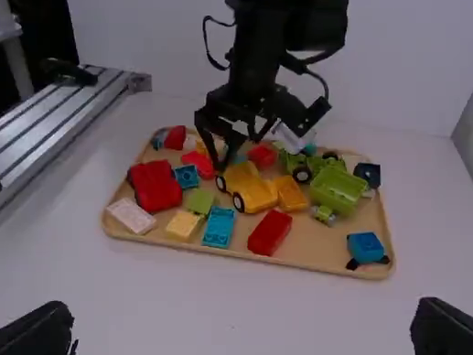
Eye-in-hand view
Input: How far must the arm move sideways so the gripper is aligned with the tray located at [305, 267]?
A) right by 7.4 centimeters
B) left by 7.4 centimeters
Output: A)
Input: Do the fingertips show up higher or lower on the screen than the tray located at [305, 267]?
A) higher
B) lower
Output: B)
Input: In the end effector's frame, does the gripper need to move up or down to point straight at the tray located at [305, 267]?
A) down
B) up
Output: A)
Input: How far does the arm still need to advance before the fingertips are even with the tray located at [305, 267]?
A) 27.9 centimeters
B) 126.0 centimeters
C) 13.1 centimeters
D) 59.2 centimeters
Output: A)
